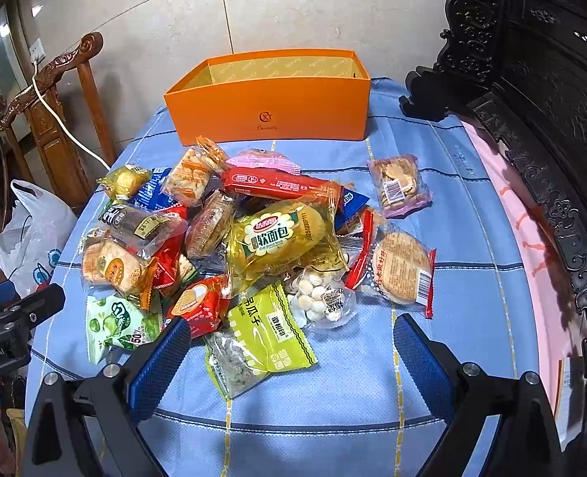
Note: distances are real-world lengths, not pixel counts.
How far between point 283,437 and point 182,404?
101 mm

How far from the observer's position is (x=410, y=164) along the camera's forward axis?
0.289 metres

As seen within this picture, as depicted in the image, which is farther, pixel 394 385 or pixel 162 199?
pixel 162 199

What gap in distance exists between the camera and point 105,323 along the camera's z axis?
0.213 metres

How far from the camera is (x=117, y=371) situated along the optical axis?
61 millimetres

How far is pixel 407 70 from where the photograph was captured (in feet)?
1.410

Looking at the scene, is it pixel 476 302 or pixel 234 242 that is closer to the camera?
pixel 234 242

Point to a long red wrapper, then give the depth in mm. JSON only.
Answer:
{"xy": [280, 184], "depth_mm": 230}

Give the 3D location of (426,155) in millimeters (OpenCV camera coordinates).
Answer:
(222, -141, 364)

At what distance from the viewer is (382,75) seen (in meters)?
0.455

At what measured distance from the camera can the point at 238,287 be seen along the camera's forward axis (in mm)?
207

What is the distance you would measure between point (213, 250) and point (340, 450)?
8.74 inches

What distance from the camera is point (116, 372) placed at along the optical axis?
0.060 metres

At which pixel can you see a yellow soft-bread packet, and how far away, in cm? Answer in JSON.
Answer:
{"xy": [280, 239], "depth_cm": 18.1}

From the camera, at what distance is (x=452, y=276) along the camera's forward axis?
24.4 cm

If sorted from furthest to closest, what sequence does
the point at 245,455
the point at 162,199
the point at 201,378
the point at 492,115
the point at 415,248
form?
the point at 492,115 > the point at 162,199 > the point at 415,248 > the point at 201,378 > the point at 245,455

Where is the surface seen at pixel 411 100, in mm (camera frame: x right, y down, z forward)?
(243, -287, 424)

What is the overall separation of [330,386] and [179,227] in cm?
21.2

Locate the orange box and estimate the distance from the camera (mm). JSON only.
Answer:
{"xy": [270, 100], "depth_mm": 339}

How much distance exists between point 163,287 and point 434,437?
299mm

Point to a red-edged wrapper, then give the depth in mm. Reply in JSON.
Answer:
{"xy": [405, 270], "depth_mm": 226}
